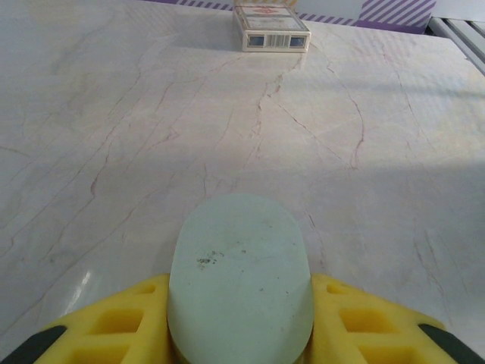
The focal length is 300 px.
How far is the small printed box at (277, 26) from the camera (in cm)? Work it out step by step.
Real size ≈ 6.1 cm
Edge pixels: (238, 25), (306, 27)
Size in the image = √((306 − 238)² + (27 − 25)²) = 68 px
Depth = focal length × real size / size in the image = 300 × 6.1 / 68 = 26.9 cm
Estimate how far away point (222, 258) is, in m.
0.09
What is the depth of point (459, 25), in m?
0.37
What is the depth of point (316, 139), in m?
0.17
